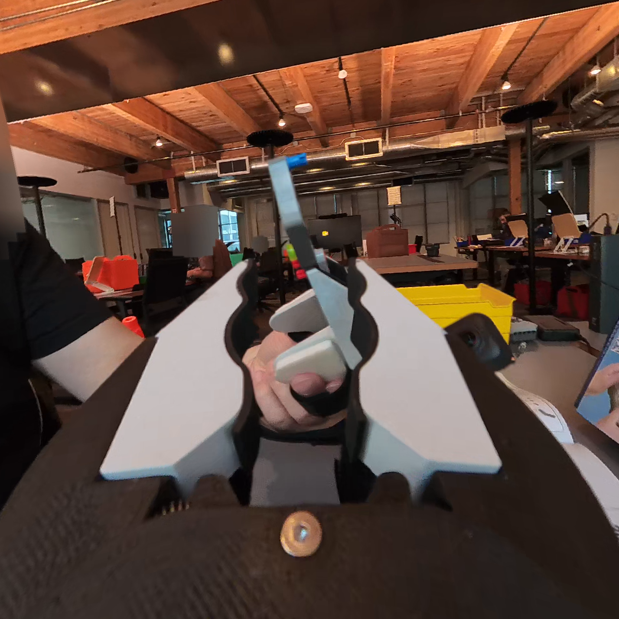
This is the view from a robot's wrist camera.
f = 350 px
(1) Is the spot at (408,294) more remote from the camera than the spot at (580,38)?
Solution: Nope
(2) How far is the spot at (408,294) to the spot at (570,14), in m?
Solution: 5.62
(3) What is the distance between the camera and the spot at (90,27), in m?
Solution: 2.98
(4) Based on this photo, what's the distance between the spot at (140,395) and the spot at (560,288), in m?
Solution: 4.23
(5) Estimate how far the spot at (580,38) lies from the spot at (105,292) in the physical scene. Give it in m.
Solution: 6.37
